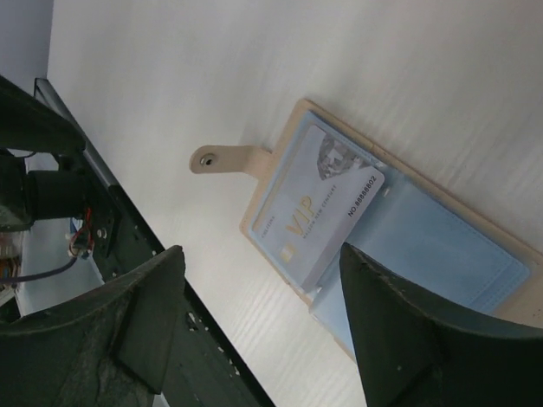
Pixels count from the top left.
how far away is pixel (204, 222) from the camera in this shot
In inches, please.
about 11 inches

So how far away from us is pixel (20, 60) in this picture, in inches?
about 23 inches

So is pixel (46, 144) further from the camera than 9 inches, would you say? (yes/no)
no

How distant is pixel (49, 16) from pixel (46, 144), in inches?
about 24 inches

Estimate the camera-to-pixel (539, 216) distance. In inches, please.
about 5 inches

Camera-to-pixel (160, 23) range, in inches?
about 12 inches

